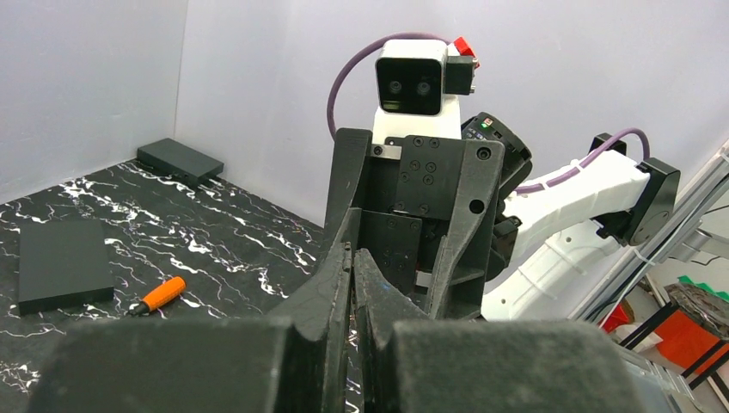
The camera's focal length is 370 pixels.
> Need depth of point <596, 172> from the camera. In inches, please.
15.7
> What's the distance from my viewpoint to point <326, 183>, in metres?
0.852
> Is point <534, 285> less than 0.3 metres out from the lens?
nope
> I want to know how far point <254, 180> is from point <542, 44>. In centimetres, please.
66.0
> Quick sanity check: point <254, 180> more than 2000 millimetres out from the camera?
nope
